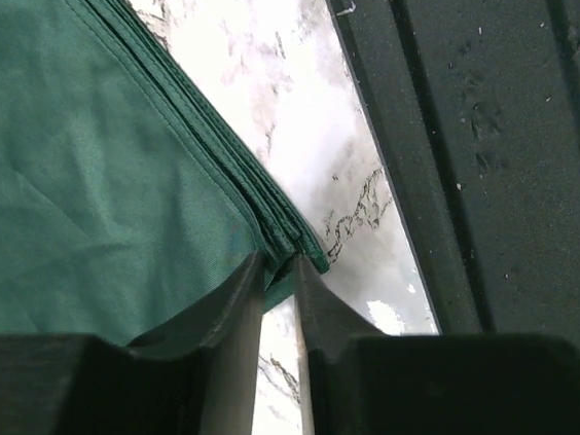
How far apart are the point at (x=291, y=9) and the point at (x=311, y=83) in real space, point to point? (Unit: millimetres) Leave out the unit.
26
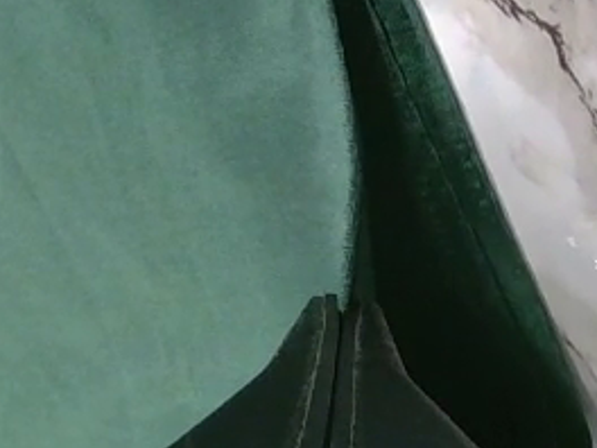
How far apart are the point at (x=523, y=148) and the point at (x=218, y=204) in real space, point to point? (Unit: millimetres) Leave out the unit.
69
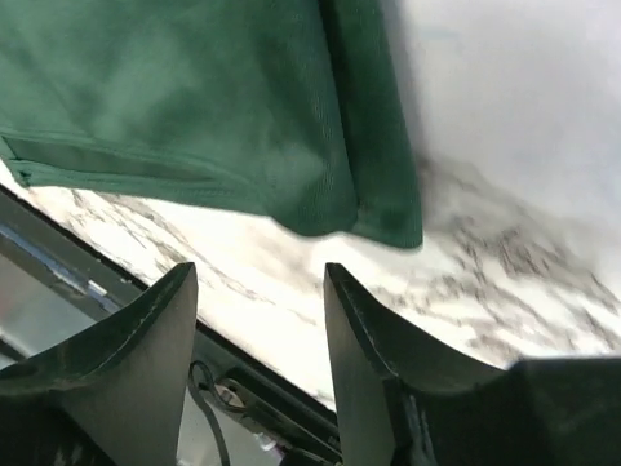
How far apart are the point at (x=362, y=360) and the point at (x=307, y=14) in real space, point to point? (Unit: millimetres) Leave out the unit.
77
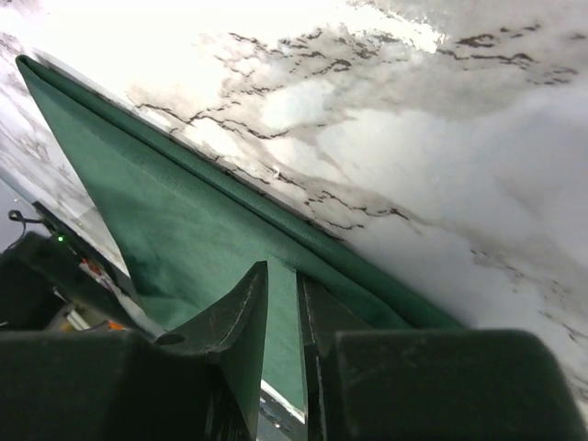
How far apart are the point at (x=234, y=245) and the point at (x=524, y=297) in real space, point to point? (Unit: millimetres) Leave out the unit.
118
